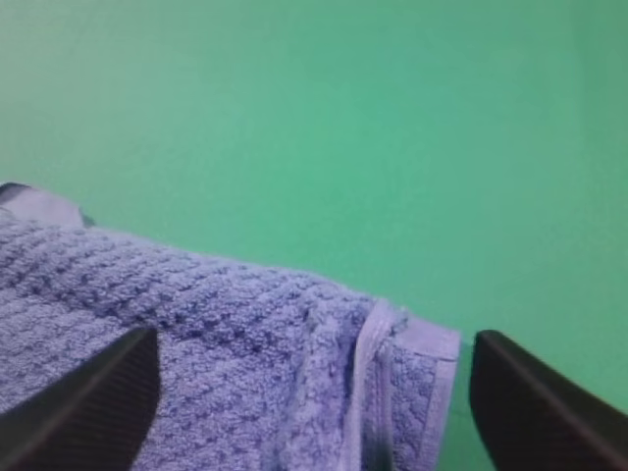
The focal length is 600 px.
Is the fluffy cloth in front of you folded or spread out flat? It is folded
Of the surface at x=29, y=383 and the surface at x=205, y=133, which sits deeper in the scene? The surface at x=205, y=133.
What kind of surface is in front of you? A plain green surface
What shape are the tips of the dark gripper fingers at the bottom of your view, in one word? Rounded
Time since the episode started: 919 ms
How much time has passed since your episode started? 919 ms have passed since the episode started.
